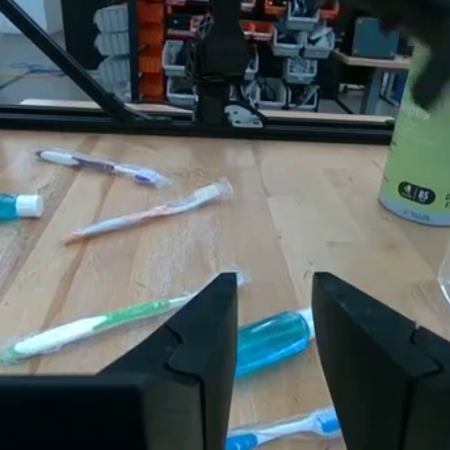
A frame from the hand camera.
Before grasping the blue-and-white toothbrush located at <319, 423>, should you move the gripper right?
Yes.
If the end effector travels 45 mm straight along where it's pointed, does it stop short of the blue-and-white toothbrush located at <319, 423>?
Yes.
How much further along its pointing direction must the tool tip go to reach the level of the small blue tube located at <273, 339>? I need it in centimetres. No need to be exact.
15 cm from the fingertips.
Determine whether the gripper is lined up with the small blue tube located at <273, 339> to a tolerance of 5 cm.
No.
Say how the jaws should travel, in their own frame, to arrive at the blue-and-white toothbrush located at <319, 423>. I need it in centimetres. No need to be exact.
It's 4 cm right, 14 cm down and 9 cm forward.
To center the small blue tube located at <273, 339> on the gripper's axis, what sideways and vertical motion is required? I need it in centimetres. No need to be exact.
The alignment correction needed for the small blue tube located at <273, 339> in the end effector's frame is 2 cm right and 13 cm down.
